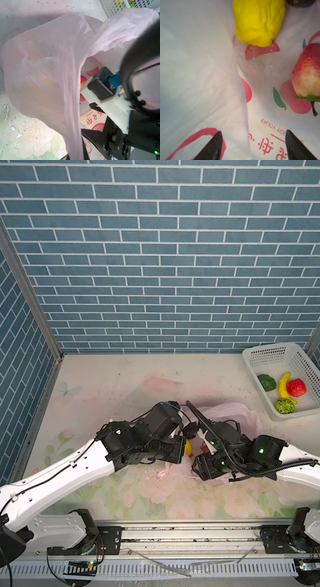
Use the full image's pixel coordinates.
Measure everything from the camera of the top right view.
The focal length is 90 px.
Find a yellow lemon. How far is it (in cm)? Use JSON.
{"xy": [259, 22], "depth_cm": 10.9}
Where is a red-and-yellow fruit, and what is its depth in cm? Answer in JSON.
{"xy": [318, 73], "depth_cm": 10.8}
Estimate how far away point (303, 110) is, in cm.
15.1
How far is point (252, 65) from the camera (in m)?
0.169
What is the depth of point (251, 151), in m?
0.189
